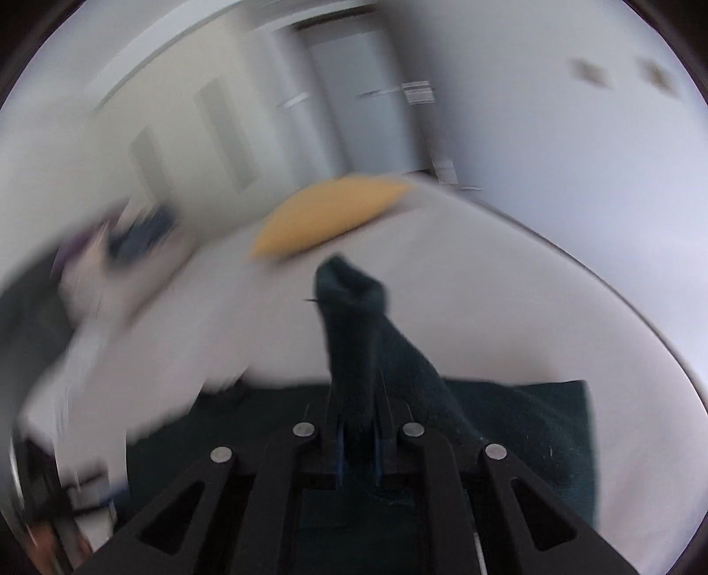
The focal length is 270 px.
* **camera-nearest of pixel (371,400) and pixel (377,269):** Pixel (371,400).
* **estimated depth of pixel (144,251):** 1.001 m.
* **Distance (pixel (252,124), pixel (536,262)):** 2.336 m.
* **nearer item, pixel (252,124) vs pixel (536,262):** Pixel (536,262).
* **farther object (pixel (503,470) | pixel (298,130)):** Pixel (298,130).
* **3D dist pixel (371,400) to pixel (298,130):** 2.982 m.
